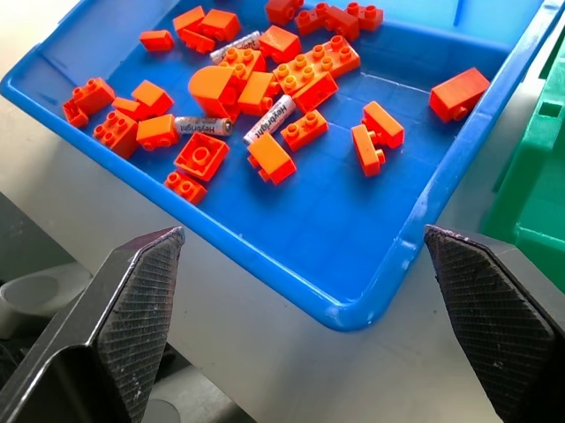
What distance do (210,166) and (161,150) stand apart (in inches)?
2.34

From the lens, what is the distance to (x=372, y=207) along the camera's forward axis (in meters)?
0.21

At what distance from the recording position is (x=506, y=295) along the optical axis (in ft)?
0.22

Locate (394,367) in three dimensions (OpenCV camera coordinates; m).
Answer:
(0.060, 0.081, 0.178)

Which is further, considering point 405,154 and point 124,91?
point 124,91

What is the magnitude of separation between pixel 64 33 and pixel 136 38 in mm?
67

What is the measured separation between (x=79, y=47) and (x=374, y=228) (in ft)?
1.00

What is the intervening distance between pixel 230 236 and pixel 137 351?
4.05 inches

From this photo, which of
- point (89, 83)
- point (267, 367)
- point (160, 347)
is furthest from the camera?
point (89, 83)

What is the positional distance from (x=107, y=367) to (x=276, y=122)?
21.2 centimetres

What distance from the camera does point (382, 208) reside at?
20.8 cm

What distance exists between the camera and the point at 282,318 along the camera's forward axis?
0.674 feet

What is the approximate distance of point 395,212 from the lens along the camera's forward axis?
0.672ft

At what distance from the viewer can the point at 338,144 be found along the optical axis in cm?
23.6

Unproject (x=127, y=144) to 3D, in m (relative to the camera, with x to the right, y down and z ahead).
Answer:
(-0.121, -0.053, 0.281)

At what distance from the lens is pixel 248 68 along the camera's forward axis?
10.58 inches

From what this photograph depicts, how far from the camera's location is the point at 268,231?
0.22m

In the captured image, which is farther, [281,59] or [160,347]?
[281,59]

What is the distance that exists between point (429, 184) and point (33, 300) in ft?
1.50

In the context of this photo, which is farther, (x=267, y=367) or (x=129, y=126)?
(x=129, y=126)

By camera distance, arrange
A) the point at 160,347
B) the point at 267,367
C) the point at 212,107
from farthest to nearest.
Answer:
the point at 212,107 > the point at 267,367 > the point at 160,347

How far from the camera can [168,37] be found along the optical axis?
32.9cm

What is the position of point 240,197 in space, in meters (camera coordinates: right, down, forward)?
(-0.025, -0.008, 0.240)
